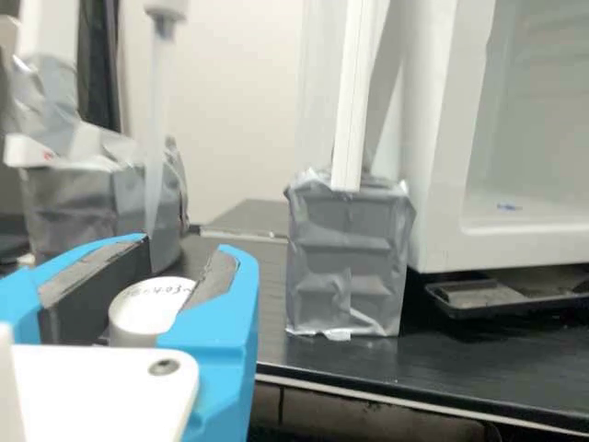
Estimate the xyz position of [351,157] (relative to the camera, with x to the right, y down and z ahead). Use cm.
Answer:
(3.6, -4.3, 27.4)

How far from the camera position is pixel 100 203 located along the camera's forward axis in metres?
0.333

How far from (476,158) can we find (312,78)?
295 mm

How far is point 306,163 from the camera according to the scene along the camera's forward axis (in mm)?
562

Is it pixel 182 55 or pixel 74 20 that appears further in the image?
pixel 182 55

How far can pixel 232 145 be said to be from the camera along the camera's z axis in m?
1.128

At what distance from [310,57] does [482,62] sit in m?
0.275

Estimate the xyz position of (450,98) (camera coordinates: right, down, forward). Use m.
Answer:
(0.110, -0.088, 0.292)

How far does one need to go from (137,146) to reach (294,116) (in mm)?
692

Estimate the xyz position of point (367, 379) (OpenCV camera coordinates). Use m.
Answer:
(0.044, 0.100, 0.254)

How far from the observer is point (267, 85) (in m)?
1.071

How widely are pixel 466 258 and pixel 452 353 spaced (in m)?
0.083

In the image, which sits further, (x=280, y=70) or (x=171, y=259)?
(x=280, y=70)

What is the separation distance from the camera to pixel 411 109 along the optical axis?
1.064ft

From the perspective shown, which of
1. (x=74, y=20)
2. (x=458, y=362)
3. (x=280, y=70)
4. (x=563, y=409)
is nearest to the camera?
(x=563, y=409)

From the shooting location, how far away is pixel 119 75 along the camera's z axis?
1.183 m

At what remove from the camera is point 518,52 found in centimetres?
57.9

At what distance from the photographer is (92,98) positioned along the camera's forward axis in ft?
3.747

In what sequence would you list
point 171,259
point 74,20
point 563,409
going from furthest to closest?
1. point 171,259
2. point 74,20
3. point 563,409

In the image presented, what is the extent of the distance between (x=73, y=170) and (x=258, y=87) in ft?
2.658

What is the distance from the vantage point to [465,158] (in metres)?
0.307

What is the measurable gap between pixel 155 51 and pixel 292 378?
260 millimetres

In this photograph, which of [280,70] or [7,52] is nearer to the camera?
[7,52]
